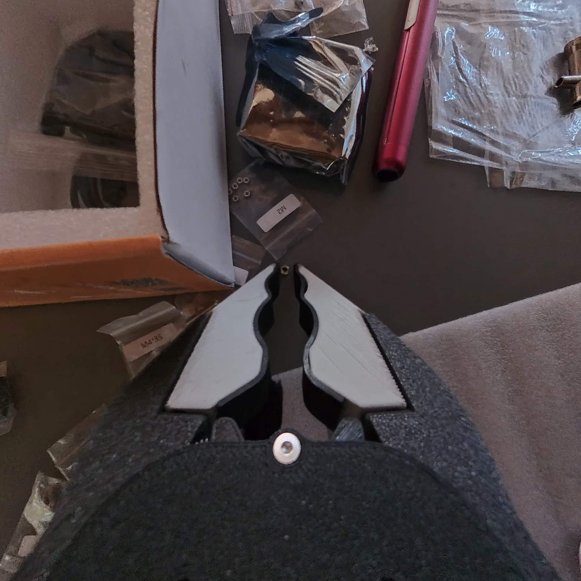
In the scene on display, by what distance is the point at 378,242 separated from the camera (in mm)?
157

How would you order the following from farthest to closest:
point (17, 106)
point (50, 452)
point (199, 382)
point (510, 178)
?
point (510, 178) > point (50, 452) > point (17, 106) > point (199, 382)

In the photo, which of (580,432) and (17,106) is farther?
(580,432)

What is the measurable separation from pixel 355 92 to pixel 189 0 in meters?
0.09

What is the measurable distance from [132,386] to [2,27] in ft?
0.58

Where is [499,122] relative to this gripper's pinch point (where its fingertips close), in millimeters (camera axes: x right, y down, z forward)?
(143, -100, 13)

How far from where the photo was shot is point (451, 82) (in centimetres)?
16.9

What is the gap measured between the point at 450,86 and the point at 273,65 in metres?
0.12

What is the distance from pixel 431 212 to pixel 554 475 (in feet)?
0.56

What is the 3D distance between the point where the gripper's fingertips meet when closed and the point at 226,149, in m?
0.09

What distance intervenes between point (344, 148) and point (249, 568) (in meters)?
0.17

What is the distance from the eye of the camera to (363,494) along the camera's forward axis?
0.04 m

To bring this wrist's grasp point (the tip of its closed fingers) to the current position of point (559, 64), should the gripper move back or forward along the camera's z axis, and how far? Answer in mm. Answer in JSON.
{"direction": "forward", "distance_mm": 19}

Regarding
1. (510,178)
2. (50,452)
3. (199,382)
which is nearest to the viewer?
(199,382)

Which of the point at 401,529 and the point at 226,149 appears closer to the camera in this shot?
the point at 401,529

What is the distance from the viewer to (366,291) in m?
0.15

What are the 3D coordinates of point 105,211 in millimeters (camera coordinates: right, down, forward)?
(-55, -24, 73)

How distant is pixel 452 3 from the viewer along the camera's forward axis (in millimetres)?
175

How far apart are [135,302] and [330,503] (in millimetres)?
149

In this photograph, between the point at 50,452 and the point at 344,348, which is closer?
the point at 344,348

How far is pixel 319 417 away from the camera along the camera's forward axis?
0.252 ft

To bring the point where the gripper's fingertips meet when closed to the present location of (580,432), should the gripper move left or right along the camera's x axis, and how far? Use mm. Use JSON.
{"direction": "right", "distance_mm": 173}

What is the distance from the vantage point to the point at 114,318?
148 millimetres

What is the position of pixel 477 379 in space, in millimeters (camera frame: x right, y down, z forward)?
(113, 54, 147)

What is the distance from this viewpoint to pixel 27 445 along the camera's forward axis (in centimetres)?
14.1

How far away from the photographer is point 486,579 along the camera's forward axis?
37 millimetres

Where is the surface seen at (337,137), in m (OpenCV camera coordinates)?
(0.028, -0.091, 0.146)
